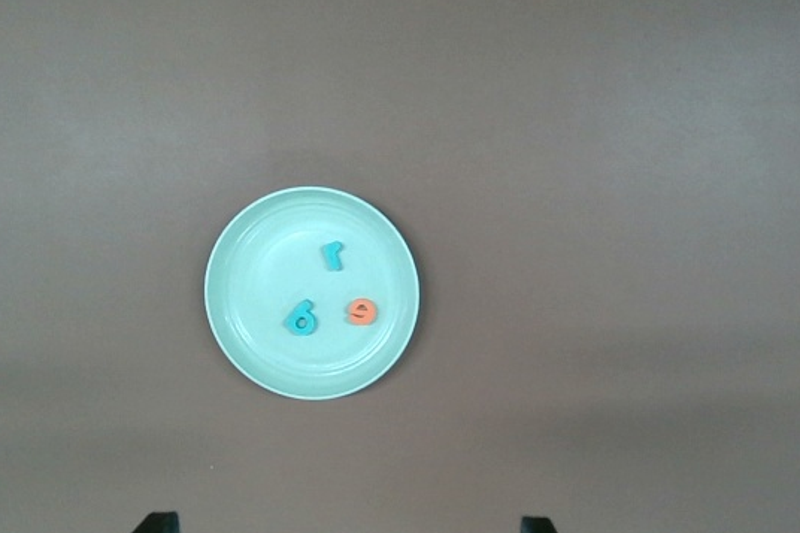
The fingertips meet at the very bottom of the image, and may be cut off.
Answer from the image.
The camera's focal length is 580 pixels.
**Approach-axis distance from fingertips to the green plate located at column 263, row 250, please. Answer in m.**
Roughly 0.394 metres.

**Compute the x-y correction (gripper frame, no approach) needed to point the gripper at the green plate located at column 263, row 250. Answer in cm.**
10.8 centimetres left / 8.0 centimetres up.

